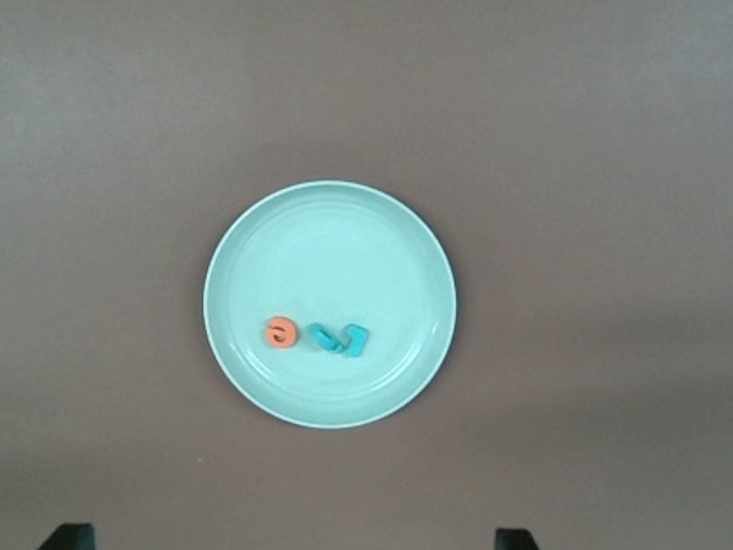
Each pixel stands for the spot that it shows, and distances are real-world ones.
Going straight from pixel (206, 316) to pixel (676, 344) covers 0.38 meters.
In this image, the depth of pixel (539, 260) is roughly 0.55 meters.
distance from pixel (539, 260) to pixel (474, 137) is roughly 0.11 meters
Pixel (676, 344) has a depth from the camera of 0.56 meters.
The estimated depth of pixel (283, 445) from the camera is 0.57 meters.
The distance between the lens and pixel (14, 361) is 0.56 meters.
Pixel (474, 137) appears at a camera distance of 0.54 meters.
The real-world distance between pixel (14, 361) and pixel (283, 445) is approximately 0.24 meters.
